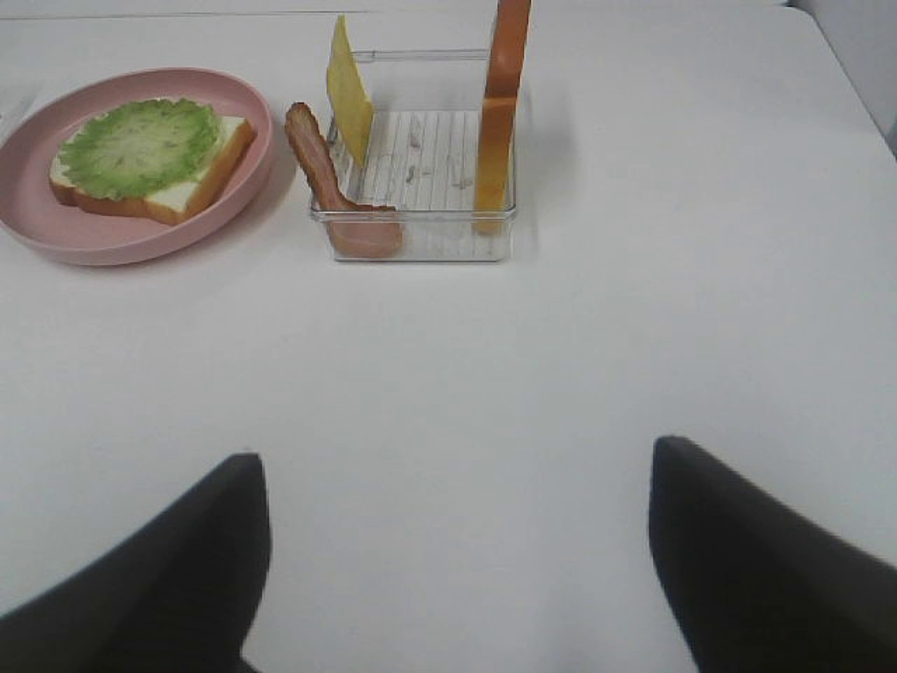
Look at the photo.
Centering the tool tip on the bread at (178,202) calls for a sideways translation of 17.7 centimeters left.
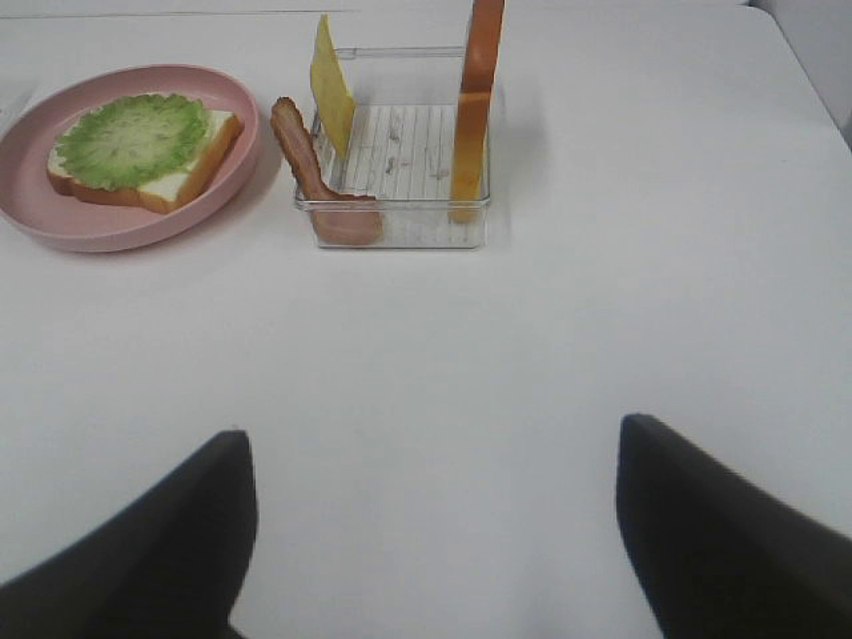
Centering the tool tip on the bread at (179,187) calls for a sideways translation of 17.2 centimeters left.
